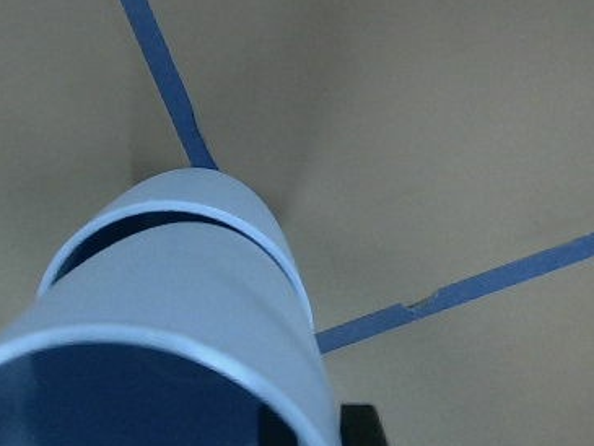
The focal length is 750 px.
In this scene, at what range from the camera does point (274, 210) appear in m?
0.310

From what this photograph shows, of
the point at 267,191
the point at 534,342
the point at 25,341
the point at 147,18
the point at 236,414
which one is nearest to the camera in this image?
the point at 25,341

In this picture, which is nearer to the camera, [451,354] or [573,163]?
[573,163]

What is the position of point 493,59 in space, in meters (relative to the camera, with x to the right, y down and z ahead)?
(0.077, -0.064, 0.293)

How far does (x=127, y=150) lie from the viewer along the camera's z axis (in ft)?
0.992

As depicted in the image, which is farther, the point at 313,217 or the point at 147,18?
the point at 313,217

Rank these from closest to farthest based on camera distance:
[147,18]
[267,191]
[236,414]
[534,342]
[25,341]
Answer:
1. [25,341]
2. [236,414]
3. [147,18]
4. [267,191]
5. [534,342]

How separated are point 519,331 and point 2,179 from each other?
0.226 meters

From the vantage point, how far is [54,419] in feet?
0.651

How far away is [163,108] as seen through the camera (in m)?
0.298

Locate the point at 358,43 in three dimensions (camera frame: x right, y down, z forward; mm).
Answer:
(24, -70, 290)

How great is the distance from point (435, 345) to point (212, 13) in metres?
0.167

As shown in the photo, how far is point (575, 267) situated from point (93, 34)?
0.714ft

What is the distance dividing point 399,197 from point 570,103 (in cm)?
7.6

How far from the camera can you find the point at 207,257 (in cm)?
18.3

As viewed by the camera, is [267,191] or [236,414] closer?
[236,414]

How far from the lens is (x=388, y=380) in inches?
13.11

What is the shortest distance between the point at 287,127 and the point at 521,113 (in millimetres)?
93

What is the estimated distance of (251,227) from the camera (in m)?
0.257

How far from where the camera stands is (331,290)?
321mm

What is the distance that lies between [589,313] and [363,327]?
0.311 ft

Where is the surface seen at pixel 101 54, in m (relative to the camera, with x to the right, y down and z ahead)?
(-0.077, -0.067, 0.291)

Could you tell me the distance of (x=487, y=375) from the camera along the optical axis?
332 mm
